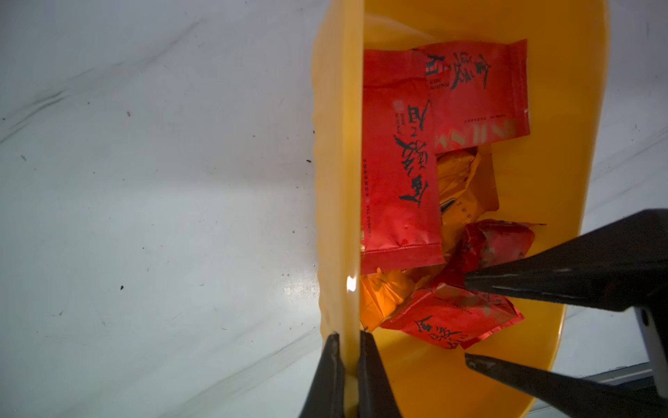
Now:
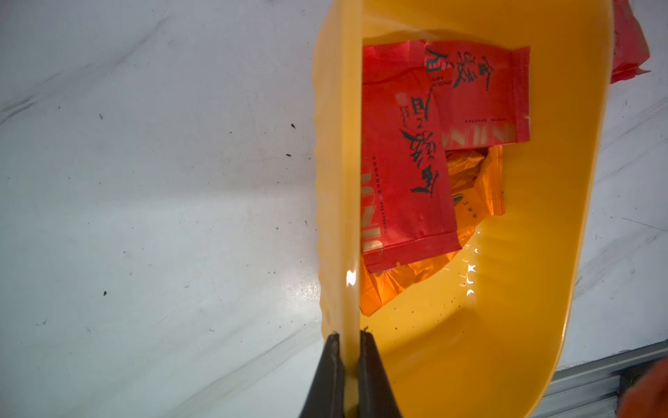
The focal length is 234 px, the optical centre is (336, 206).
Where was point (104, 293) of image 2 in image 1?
[121, 287]
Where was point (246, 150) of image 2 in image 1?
[268, 154]
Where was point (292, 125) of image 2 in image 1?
[314, 132]
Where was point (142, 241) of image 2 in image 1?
[161, 238]
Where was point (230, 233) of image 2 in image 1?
[247, 235]
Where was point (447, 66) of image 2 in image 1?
moved
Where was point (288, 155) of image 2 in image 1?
[308, 160]
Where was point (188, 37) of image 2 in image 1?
[218, 40]
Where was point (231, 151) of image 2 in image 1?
[253, 154]
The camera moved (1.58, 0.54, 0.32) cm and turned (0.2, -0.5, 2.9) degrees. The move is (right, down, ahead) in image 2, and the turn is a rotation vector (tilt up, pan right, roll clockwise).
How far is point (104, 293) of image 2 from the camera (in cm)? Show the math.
In image 1: (121, 287)
Lens distortion: small
Corrected for the turn = (121, 287) rotated by (-0.2, 0.5, -2.9) degrees = (129, 298)
Disparity in x = 129 - 104 = 25 px
Pixels from centre = 129 - 336 = -207 px
Depth = (focal length · move right - pixels from centre · move ahead) / disparity = (234 · 1.58 - (-207) · 0.32) / 25 = (369.72 - (-66.24)) / 25 = 435.96 / 25 = 17.4 cm
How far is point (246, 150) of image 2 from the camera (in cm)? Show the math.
In image 1: (268, 154)
Lens distortion: small
Corrected for the turn = (268, 154) rotated by (-0.2, 0.5, -2.9) degrees = (268, 158)
Disparity in x = 268 - 246 = 22 px
Pixels from centre = 268 - 336 = -68 px
Depth = (focal length · move right - pixels from centre · move ahead) / disparity = (234 · 1.58 - (-68) · 0.32) / 22 = (369.72 - (-21.76)) / 22 = 391.48 / 22 = 17.8 cm
